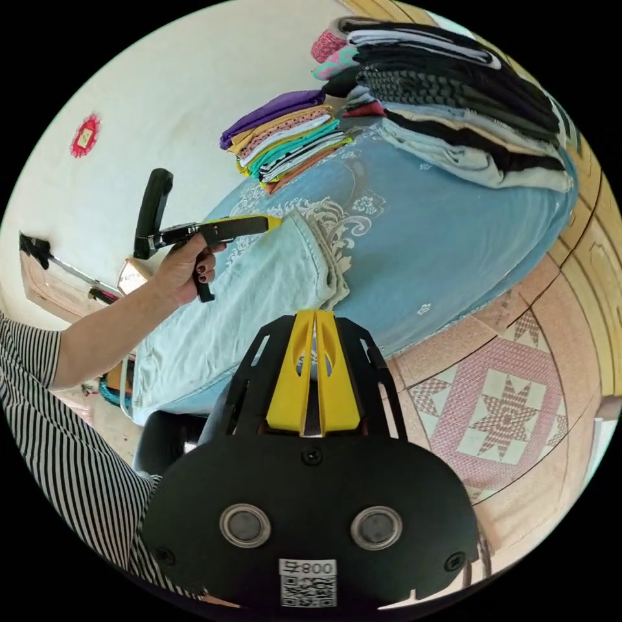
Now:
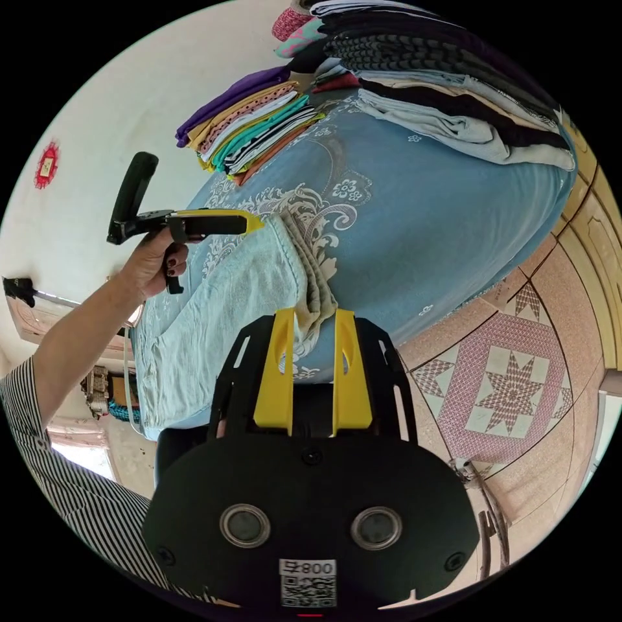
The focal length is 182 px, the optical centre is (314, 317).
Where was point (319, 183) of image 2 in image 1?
[341, 198]
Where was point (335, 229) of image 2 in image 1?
[352, 235]
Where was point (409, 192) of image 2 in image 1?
[416, 210]
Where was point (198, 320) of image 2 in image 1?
[216, 304]
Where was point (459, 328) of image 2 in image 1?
[458, 350]
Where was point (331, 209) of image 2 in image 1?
[350, 219]
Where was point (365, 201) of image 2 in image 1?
[378, 214]
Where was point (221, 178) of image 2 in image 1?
[253, 185]
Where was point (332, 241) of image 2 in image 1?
[349, 244]
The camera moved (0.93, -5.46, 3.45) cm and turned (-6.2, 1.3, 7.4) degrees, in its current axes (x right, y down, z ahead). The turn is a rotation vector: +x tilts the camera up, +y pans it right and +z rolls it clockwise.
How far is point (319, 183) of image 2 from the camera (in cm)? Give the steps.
In image 1: (341, 198)
Lens distortion: too large to triangulate
Depth ≈ 29.0 cm
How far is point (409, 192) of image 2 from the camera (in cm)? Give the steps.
In image 1: (416, 210)
Lens distortion: too large to triangulate
Depth ≈ 20.0 cm
